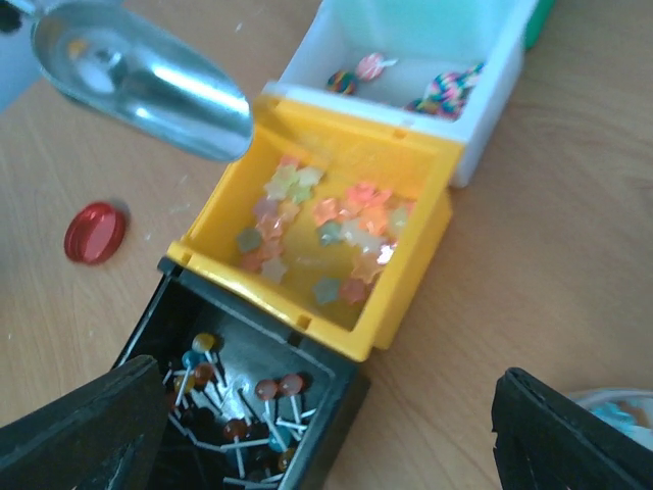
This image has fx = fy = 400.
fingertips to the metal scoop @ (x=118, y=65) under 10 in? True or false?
True
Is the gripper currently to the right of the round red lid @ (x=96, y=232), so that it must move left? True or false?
True
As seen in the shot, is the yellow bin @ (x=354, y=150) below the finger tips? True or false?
False
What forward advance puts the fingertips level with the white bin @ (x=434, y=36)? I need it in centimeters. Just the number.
27.9
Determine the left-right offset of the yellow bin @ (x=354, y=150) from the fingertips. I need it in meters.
0.013 to the right
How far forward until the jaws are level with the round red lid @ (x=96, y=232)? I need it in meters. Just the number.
0.286
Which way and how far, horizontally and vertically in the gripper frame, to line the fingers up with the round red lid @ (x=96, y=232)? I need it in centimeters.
23.6 to the left and 8.9 down
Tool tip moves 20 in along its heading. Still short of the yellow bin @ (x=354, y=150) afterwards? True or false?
False
